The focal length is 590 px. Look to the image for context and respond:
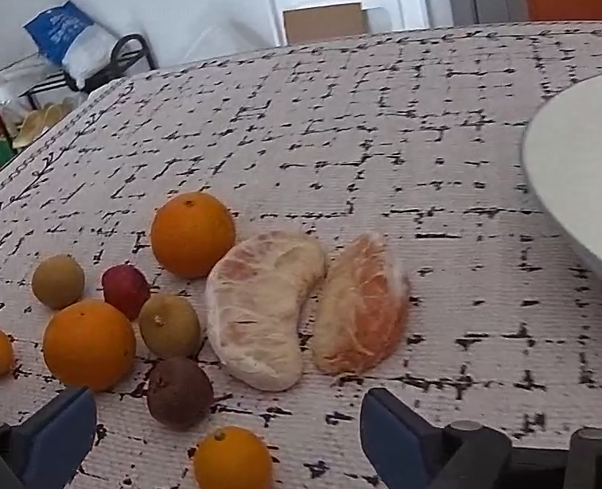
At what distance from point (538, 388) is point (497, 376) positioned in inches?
0.63

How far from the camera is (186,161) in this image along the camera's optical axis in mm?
386

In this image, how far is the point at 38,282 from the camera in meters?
0.279

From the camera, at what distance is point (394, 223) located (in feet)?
0.926

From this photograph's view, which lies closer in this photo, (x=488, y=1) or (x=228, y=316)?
(x=228, y=316)

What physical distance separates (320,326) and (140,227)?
0.488ft

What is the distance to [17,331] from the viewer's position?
27.7 centimetres

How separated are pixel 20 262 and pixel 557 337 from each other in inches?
11.54

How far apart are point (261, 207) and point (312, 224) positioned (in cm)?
3.6

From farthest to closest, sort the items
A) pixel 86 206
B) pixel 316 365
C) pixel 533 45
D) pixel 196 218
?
pixel 533 45
pixel 86 206
pixel 196 218
pixel 316 365

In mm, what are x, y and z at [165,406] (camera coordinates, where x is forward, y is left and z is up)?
(201, 47, -58)

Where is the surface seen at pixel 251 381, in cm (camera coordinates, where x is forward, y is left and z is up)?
(21.5, 1.8, -5.0)

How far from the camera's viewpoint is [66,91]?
1.872 meters

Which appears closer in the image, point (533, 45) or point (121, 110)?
point (533, 45)

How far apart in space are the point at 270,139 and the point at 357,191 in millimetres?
93

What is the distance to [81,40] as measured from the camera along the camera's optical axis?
174.4 cm

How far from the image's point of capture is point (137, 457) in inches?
7.93

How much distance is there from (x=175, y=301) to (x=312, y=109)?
0.693 ft

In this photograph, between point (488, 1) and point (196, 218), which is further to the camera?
point (488, 1)

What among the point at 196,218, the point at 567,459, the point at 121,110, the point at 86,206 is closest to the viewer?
the point at 567,459

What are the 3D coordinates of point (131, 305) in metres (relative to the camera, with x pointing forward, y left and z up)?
(0.260, 0.076, -0.028)

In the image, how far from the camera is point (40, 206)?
38.5 centimetres

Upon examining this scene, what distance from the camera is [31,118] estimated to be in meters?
1.954
